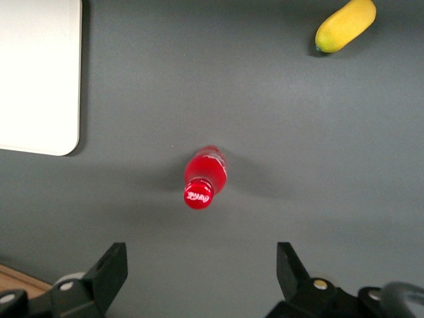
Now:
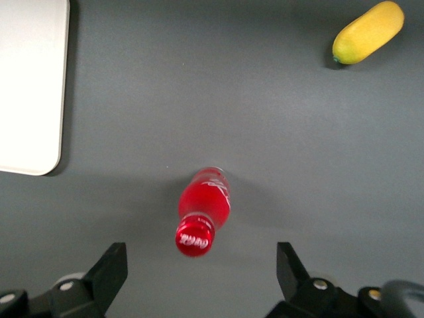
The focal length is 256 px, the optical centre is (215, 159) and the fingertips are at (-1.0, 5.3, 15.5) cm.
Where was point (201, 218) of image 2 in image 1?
[203, 180]
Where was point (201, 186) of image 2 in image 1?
[202, 158]
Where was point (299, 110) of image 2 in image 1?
[287, 94]
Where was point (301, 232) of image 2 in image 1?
[292, 201]
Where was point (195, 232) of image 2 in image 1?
[199, 190]
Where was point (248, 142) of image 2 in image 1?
[242, 122]
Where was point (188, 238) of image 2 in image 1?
[193, 195]
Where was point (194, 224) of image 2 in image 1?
[197, 184]
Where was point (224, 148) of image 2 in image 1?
[222, 128]
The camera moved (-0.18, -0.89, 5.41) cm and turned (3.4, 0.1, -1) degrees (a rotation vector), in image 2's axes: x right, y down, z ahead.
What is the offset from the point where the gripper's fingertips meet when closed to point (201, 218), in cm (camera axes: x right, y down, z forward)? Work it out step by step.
Same point in image 1: (203, 180)
Lens distortion: small
Corrected for the turn = (203, 180) rotated by (-3.4, -0.1, 1) degrees = (202, 195)
Disparity in y = 195 − 218 = -23 px
Pixels from centre = 195 − 159 = 36 px
Depth = (focal length × move down − pixels from centre × move ahead) / disparity = (256 × (-0.89) − 36 × 5.41) / (-23) = (-227.84 − 194.76) / (-23) = -422.6 / (-23) = 18.4 cm
Right of the camera = (x − centre x) × depth / focal length = (201 − 215) × 18.4 / 256 = -1.0 cm
Down from the camera = (y − centre y) × depth / focal length = (218 − 159) × 18.4 / 256 = 4.2 cm
From the fingertips = (right, down, depth) − fingertips = (-1.0, 4.2, 18.4) − (-1.0, 5.3, 15.5) = (0.0, -1.1, 2.9) cm
Is that point where the fingertips would close? no
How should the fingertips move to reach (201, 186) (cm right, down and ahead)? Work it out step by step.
Same point in image 1: (202, 158)
Lens distortion: small
Corrected for the turn = (202, 158) rotated by (-3.4, -0.1, 1) degrees = (201, 173)
Disparity in y = 173 − 186 = -13 px
Pixels from centre = 173 − 159 = 14 px
Depth = (focal length × move down − pixels from centre × move ahead) / disparity = (256 × (-0.89) − 14 × 5.41) / (-13) = (-227.84 − 75.74) / (-13) = -303.58 / (-13) = 23.4 cm
Right of the camera = (x − centre x) × depth / focal length = (201 − 215) × 23.4 / 256 = -1.3 cm
Down from the camera = (y − centre y) × depth / focal length = (186 − 159) × 23.4 / 256 = 2.5 cm
From the fingertips = (right, down, depth) − fingertips = (-1.3, 2.5, 23.4) − (-1.0, 5.3, 15.5) = (-0.3, -2.8, 7.9) cm
Is that point where the fingertips would close? no
